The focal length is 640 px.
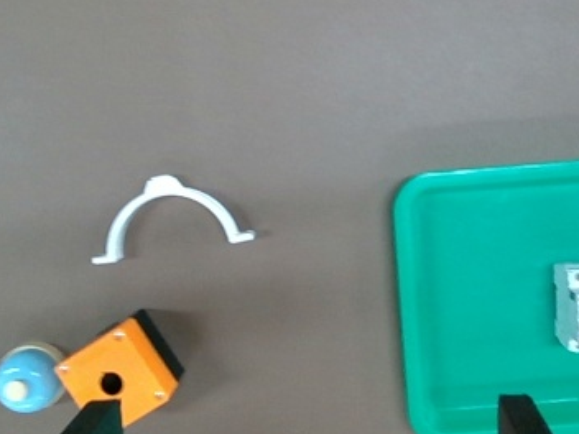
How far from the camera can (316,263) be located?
24.37 inches

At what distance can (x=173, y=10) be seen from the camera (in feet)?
1.95

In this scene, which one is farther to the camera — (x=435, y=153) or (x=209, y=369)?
(x=209, y=369)

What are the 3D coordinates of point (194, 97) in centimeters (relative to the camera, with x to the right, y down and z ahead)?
(-8.8, -11.3, 60.6)

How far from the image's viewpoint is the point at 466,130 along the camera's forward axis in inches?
23.04

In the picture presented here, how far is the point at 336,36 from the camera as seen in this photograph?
0.58 m

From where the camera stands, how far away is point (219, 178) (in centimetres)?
61.6

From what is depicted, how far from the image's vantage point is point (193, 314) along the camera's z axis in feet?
2.10

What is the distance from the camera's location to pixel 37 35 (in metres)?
0.61

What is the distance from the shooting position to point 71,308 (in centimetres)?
64.9

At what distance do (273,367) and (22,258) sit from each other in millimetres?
266

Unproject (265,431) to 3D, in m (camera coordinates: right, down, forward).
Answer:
(-0.022, 0.212, 0.650)

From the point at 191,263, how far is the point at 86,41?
0.23 m

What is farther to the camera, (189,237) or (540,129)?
(189,237)

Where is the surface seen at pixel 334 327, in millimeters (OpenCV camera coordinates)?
(45, 108, 627)

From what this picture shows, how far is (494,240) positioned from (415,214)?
84mm

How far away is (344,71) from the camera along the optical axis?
0.59m

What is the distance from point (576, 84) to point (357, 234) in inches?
9.87

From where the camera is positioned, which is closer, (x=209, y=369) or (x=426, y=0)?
(x=426, y=0)

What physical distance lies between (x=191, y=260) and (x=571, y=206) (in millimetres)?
368

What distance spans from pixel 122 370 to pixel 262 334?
0.13 m
